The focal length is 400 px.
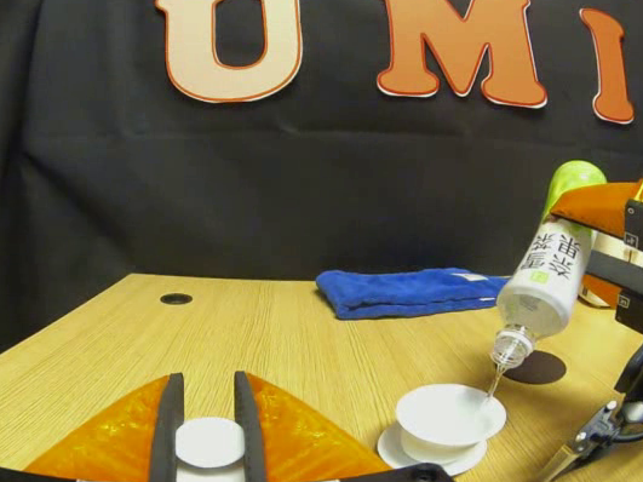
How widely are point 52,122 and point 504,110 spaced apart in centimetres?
97.6

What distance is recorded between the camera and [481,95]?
70.0cm

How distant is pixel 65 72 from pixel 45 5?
24.1cm

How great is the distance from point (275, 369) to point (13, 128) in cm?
72.2

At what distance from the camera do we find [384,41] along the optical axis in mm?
673

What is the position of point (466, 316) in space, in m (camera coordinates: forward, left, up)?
(0.624, -0.255, -0.145)

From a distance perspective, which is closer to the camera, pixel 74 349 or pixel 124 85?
pixel 74 349

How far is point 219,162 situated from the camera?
723 mm

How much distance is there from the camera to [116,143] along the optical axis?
0.700 m

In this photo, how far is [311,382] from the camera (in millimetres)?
415

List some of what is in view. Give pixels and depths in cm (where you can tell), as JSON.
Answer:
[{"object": "water bottle", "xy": [550, 279]}, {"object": "white teacup lid", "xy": [211, 440], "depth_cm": 10.3}, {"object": "dark round coaster", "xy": [540, 367]}, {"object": "wooden table", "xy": [107, 351], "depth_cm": 40.4}, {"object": "folded blue towel", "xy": [403, 292], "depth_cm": 65.1}]

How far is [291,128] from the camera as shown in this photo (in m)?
0.713

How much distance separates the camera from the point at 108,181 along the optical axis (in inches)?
27.99

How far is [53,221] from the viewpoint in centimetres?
69.5

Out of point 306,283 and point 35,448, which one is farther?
point 306,283

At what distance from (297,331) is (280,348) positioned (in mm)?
66

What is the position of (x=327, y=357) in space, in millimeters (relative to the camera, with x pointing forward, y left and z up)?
(483, -15, -170)

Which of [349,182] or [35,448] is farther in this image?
[349,182]
